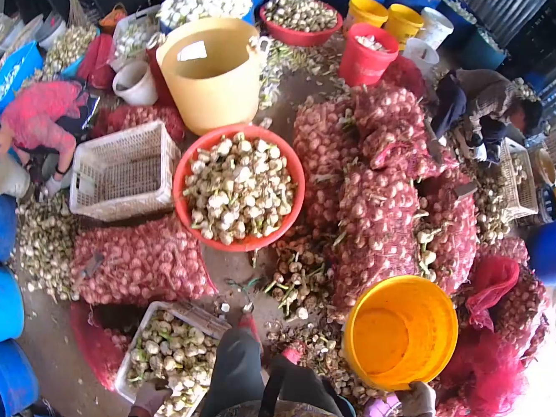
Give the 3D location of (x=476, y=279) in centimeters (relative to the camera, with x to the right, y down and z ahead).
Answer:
(113.1, 39.4, 109.3)

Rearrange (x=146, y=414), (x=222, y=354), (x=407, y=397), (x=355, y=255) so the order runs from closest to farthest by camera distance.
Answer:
(x=146, y=414) < (x=407, y=397) < (x=222, y=354) < (x=355, y=255)

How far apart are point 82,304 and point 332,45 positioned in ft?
7.322

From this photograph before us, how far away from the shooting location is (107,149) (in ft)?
3.392

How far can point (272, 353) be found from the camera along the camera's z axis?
1.067 m

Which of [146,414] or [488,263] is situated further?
[488,263]

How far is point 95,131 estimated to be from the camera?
4.123 ft

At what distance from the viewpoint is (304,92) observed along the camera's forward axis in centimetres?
140.1

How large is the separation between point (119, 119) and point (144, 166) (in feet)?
1.159

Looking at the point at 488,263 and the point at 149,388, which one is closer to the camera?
the point at 149,388

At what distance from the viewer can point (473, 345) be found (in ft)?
3.017

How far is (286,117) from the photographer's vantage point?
52.84 inches

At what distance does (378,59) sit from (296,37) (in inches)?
21.32

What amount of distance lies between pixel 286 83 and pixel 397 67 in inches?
27.91

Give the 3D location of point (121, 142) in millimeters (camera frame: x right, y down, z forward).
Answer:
(-745, -318, 1029)

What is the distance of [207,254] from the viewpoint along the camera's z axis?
1.174 meters

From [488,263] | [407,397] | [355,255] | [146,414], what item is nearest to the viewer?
[146,414]

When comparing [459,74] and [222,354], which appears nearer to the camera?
[222,354]

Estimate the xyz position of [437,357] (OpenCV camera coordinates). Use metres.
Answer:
(0.418, 0.383, 0.484)

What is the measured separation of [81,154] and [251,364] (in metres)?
1.197

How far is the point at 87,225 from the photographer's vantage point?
43.92 inches

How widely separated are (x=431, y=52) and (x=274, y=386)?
2089mm

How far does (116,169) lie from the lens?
1199mm
